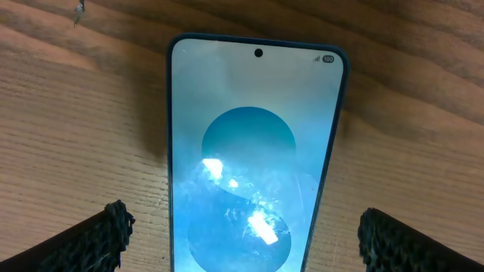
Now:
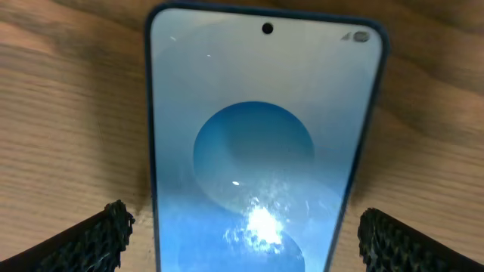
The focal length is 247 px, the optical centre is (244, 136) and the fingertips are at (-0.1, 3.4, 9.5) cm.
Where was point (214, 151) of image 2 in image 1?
[219, 145]
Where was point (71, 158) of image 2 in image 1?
[103, 151]
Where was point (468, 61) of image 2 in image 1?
[413, 76]
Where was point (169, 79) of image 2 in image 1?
[185, 90]
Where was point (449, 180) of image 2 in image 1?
[406, 170]
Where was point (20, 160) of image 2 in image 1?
[63, 153]
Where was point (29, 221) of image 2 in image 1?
[66, 204]
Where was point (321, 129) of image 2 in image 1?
[301, 128]
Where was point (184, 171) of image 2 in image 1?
[195, 161]
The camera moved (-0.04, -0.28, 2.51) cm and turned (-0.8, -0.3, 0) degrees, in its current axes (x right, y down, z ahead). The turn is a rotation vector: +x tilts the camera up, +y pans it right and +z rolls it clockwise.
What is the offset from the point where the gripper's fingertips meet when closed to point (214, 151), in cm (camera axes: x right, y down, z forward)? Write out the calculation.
In image 1: (219, 145)
Lens distortion: small
With the camera's turn undone = (219, 145) rotated by (0.8, 0.3, 0) degrees = (220, 142)
Disparity in y = 142 − 151 = -9 px, too small to triangulate
Depth ≈ 8.7 cm
Right of the camera = (x − centre x) × depth ÷ focal length = (214 − 244) × 8.7 ÷ 247 = -1.1 cm
Down from the camera = (y − centre y) × depth ÷ focal length = (151 − 136) × 8.7 ÷ 247 = 0.5 cm
Offset = (right, down, depth) − fingertips = (-1.1, 0.5, 8.7) − (-0.1, 3.4, 9.5) = (-1.0, -2.9, -0.8) cm
Between the fingers? no
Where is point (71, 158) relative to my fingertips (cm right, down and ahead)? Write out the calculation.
In image 1: (103, 151)
Lens distortion: small
With the camera's turn undone = (103, 151) rotated by (0.8, 0.3, 0) degrees = (105, 148)
Disparity in x = 105 − 71 = 34 px
Pixels from centre = 105 − 244 = -139 px
Depth = (focal length × move right − pixels from centre × move ahead) ÷ disparity = (247 × (-0.04) − (-139) × 2.51) ÷ 34 = (-9.88 − (-348.89)) ÷ 34 = 339.01 ÷ 34 = 10.0 cm
Right of the camera = (x − centre x) × depth ÷ focal length = (71 − 244) × 10.0 ÷ 247 = -7.0 cm
Down from the camera = (y − centre y) × depth ÷ focal length = (158 − 136) × 10.0 ÷ 247 = 0.9 cm
Offset = (right, down, depth) − fingertips = (-7.0, 0.9, 10.0) − (-0.1, 3.4, 9.5) = (-6.9, -2.5, 0.5) cm
Between the fingers? no
